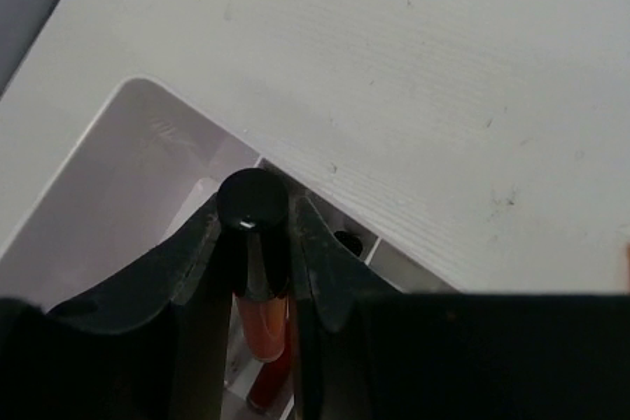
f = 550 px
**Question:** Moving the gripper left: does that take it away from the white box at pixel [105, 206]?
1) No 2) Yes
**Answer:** 1

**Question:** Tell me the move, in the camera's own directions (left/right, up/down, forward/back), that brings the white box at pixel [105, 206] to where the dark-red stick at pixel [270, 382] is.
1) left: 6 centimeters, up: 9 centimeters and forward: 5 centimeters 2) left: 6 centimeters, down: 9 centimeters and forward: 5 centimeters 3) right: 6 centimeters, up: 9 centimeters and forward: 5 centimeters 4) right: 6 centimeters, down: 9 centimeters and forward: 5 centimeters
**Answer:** 4

